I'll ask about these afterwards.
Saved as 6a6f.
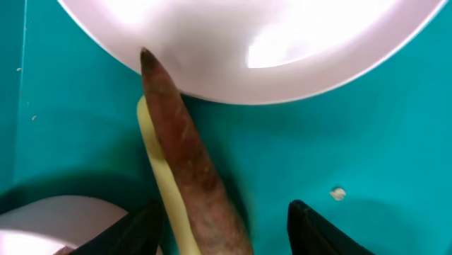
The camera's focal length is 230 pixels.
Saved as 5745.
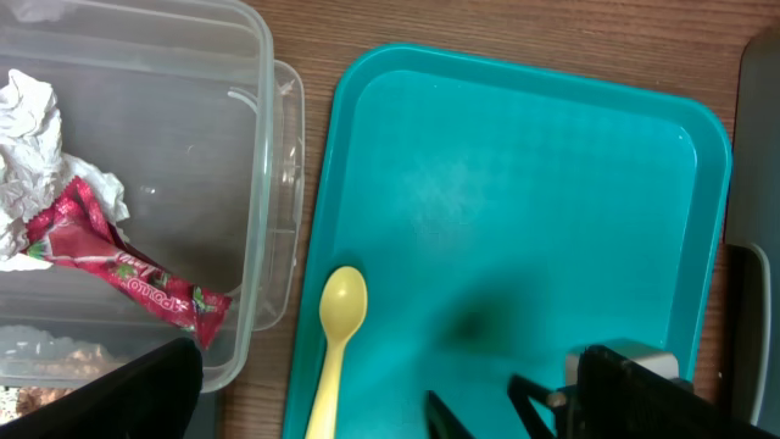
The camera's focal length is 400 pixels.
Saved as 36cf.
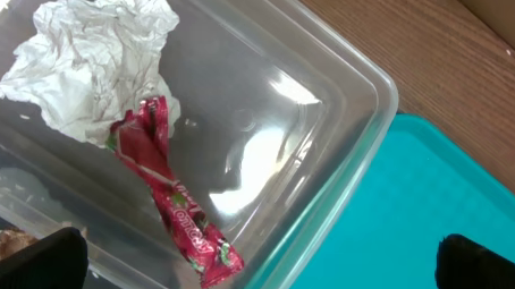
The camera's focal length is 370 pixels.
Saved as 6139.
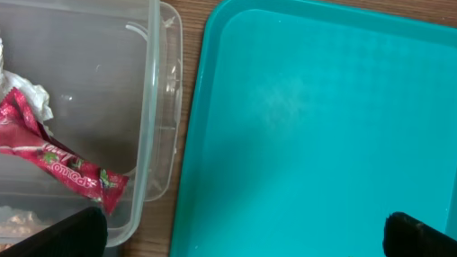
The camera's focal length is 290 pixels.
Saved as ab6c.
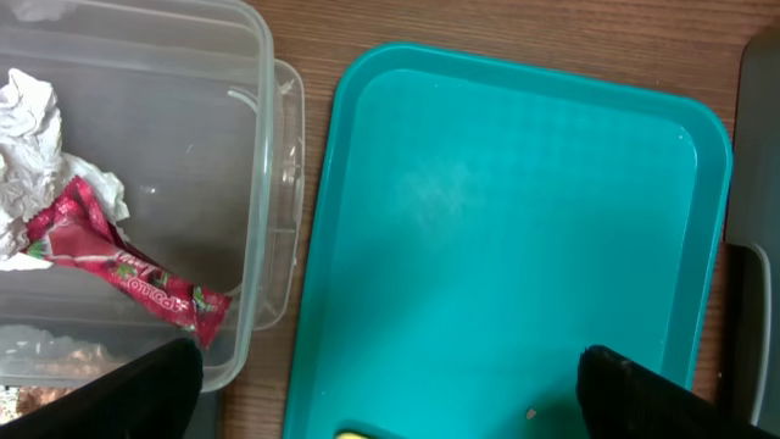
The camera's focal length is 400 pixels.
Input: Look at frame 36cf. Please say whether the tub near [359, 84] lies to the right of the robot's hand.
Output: yes
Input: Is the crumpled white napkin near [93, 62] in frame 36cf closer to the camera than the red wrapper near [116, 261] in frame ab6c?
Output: no
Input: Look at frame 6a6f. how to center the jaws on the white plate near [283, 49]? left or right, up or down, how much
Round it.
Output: 3 centimetres right / 6 centimetres up
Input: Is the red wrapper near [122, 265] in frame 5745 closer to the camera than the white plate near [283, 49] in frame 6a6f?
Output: no
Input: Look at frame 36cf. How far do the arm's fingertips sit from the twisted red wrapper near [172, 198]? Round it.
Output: roughly 15 centimetres
